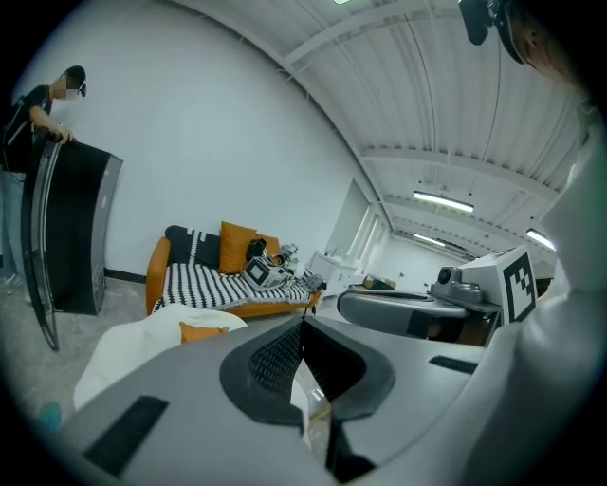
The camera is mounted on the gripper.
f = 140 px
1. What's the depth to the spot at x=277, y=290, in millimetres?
1360
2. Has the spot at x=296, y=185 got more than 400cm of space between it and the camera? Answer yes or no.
no
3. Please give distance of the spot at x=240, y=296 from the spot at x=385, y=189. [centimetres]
396.9
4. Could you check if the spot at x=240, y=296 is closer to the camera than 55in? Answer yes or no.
yes
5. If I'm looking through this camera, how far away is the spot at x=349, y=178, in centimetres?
262.3
